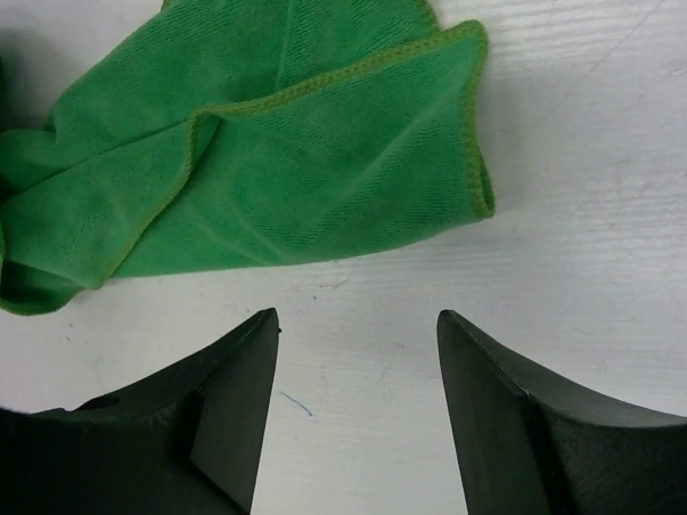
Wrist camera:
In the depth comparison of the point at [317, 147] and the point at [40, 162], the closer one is the point at [317, 147].
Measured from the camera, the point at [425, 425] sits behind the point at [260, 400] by 12.7 centimeters.
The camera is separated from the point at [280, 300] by 25.3 centimeters.
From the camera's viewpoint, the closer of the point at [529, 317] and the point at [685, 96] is the point at [685, 96].
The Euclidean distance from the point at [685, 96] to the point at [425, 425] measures 19.6 centimeters.
